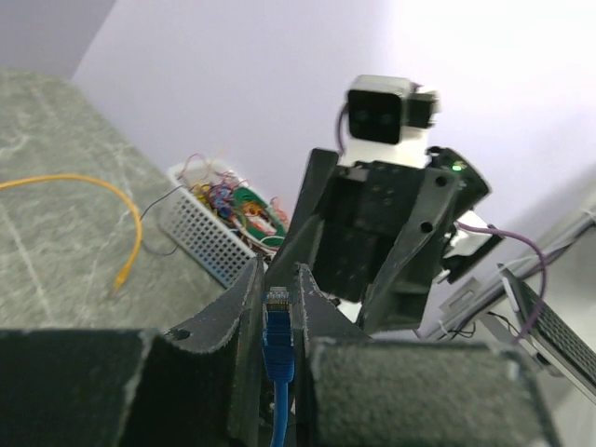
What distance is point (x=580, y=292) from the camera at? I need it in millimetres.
Approximately 745 mm.
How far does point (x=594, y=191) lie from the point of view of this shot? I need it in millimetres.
Approximately 705 mm.
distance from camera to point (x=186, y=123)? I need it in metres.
Approximately 0.817 m.
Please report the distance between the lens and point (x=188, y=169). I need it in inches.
Approximately 26.1 in.
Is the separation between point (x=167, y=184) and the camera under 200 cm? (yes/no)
Yes.
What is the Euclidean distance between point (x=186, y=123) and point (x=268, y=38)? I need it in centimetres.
Approximately 25.5 cm.
